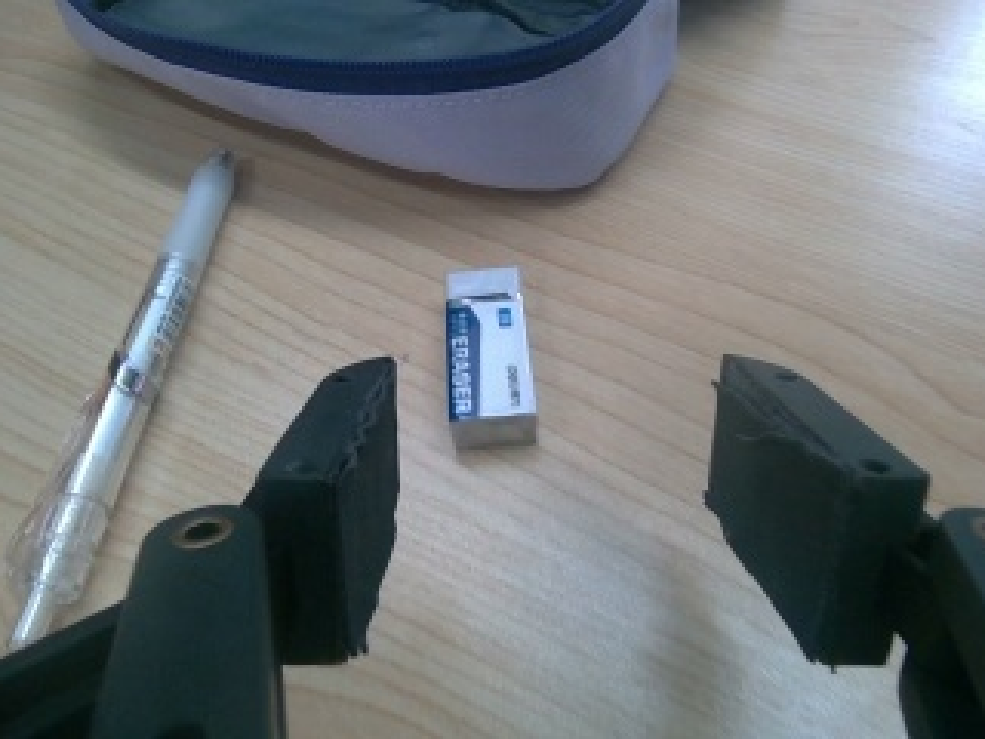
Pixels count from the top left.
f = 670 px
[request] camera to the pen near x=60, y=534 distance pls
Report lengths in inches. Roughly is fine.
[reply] ~5 in
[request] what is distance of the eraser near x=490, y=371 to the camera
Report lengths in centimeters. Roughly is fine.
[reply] ~14 cm
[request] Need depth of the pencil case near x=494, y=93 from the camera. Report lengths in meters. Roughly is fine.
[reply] ~0.16 m
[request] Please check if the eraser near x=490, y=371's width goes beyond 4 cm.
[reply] no
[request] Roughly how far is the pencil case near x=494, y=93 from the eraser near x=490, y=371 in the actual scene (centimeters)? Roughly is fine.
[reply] ~7 cm
